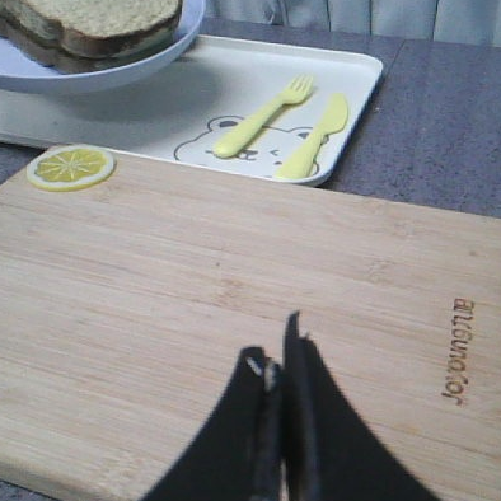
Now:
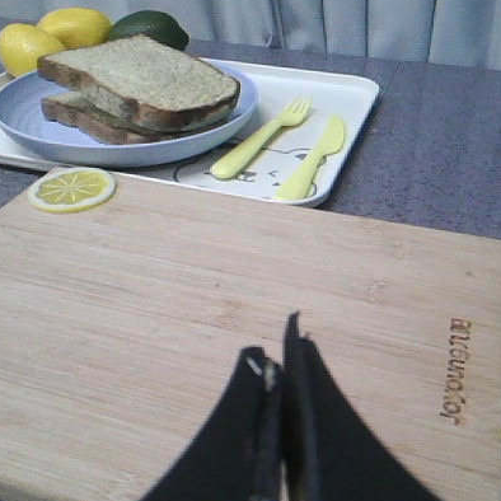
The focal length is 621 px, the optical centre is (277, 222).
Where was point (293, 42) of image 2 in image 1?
[295, 19]
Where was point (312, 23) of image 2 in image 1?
out of view
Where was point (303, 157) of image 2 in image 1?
[305, 135]
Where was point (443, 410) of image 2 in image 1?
[445, 390]
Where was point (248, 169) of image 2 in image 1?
[249, 148]
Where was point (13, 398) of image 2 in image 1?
[11, 377]
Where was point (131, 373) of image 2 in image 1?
[130, 352]
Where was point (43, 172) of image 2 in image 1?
[42, 150]
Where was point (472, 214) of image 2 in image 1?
[476, 193]
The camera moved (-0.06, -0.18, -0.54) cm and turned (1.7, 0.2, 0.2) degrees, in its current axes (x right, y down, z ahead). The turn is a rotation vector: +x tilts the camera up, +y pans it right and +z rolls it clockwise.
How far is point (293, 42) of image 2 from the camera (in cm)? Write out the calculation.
In image 1: (295, 19)
Lens distortion: small
With the camera's turn undone = (295, 19) rotated by (-1.7, -0.2, -0.2) degrees = (292, 39)
Parallax in y = 39 - 42 = -3 px, too small to triangulate
Estimated depth ≈ 75.8 cm
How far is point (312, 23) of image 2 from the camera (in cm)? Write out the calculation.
In image 1: out of view, so can't triangulate
Estimated depth ≈ 73.8 cm
